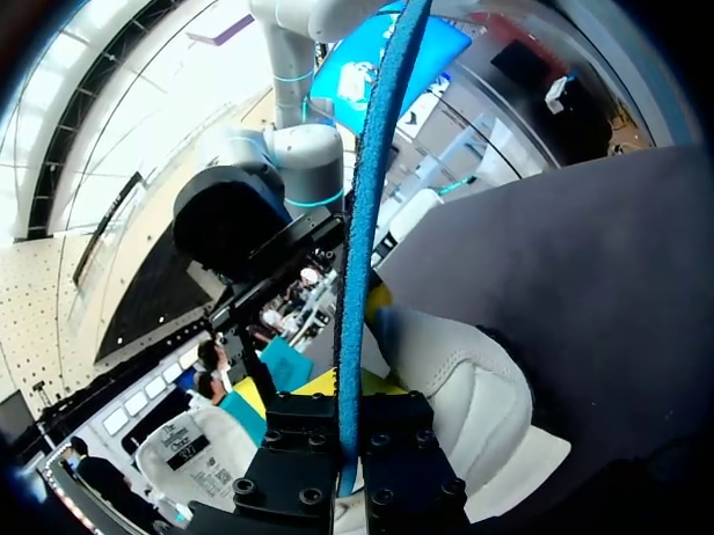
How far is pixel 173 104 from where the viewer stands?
3.107 meters

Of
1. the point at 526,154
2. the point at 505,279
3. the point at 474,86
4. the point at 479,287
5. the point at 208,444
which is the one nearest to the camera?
the point at 208,444

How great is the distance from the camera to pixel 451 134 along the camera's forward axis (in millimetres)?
3149

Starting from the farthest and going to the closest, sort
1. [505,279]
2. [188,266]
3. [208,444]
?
[188,266] > [505,279] > [208,444]

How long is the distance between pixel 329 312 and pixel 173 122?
17.031 feet

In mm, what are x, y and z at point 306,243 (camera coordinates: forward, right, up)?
(176, -37, 17)

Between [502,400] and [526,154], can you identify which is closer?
[502,400]

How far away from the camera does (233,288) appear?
18.1cm

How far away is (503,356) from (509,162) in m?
1.874

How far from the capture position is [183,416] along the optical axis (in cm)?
10.4

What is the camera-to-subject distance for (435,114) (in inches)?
121.17

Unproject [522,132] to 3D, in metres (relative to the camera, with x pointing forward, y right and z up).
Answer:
(1.218, 1.145, 0.941)

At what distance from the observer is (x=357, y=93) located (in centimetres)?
129.6

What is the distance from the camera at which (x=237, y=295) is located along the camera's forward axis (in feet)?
0.575

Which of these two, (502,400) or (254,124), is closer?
(502,400)

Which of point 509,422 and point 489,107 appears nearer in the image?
point 509,422

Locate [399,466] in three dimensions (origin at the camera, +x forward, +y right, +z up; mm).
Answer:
(51, 12, -55)

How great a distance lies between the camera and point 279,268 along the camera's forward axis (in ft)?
0.571

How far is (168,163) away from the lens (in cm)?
403.0

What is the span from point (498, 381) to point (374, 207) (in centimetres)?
7.9

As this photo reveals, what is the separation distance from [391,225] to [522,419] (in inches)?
65.44

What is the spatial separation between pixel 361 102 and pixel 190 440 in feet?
5.587

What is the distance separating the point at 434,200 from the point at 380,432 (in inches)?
63.94
